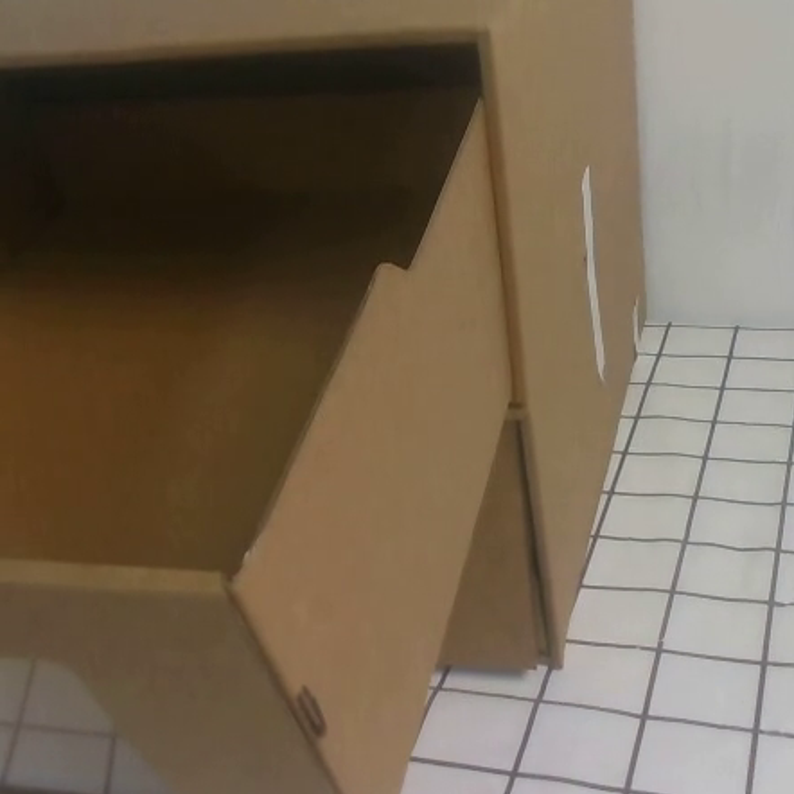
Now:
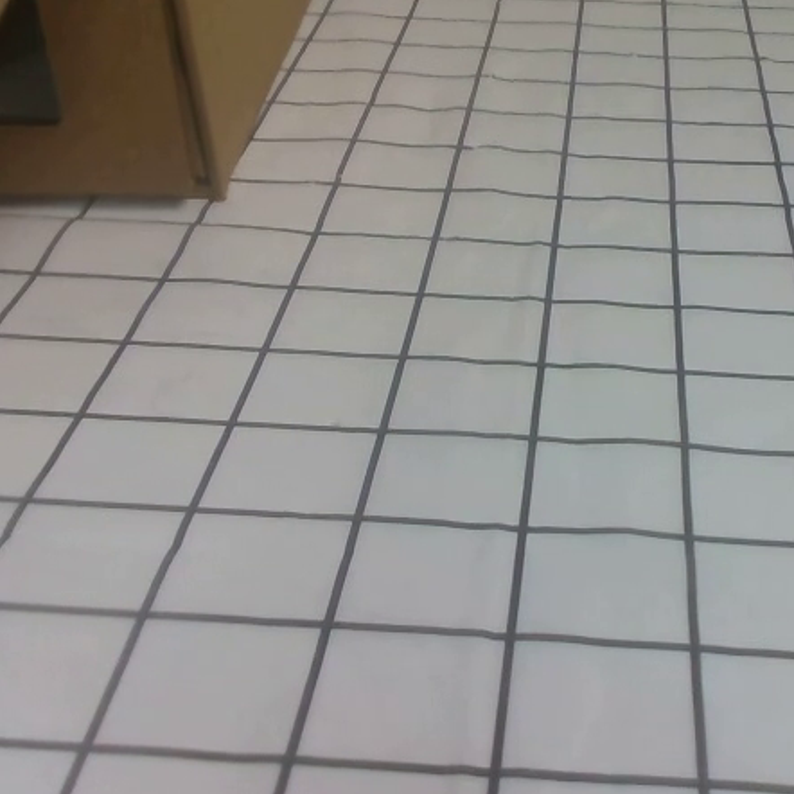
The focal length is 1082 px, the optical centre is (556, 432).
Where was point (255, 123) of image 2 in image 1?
[583, 565]
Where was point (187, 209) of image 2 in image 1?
[530, 680]
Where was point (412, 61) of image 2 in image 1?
[720, 483]
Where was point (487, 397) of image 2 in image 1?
out of view
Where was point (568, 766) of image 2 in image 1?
out of view
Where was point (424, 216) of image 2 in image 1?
[744, 699]
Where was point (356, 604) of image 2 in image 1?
out of view
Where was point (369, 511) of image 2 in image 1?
out of view
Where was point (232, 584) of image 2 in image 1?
out of view
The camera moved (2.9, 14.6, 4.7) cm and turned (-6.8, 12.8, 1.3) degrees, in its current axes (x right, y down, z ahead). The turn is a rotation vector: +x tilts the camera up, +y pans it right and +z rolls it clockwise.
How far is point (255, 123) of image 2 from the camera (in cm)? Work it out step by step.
Same point in image 1: (583, 565)
Lens distortion: small
With the camera's turn undone = (583, 565) rotated by (6.8, -12.8, -1.3) degrees = (340, 439)
Parallax in y = 439 − 123 = 316 px
Pixels from centre = 439 − 432 = 7 px
Depth = (focal length × move down − pixels from centre × move ahead) / parallax = (1082 × 14.6 − 7 × 4.7) / 316 = (15797.2 − 32.9) / 316 = 15764.3 / 316 = 49.9 cm
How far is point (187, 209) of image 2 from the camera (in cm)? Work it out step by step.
Same point in image 1: (530, 680)
Lens distortion: small
With the camera's turn undone = (530, 680) rotated by (6.8, -12.8, -1.3) degrees = (290, 556)
Parallax in y = 556 − 209 = 347 px
Pixels from centre = 556 − 432 = 124 px
Depth = (focal length × move down − pixels from centre × move ahead) / parallax = (1082 × 14.6 − 124 × 4.7) / 347 = (15797.2 − 582.8) / 347 = 15214.4 / 347 = 43.8 cm
